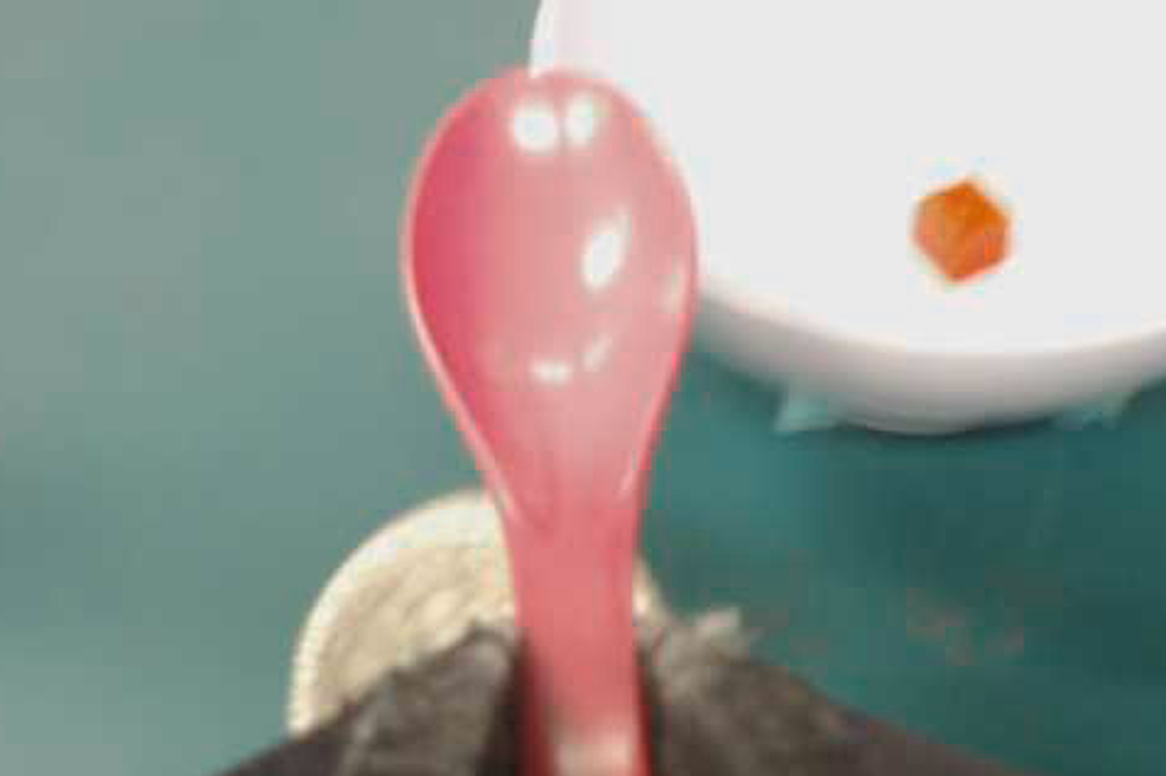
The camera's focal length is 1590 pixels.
Question: How wide do my fingers need to spread to hold the tiny orange-red cube (centimeters)?
Answer: About 1.5 centimetres.

Question: Estimate, in the real 3D scene, the distance from the bowl @ 1128,123 to the tiny orange-red cube @ 963,231. (Unit: centimeters)
Answer: About 4.9 centimetres.

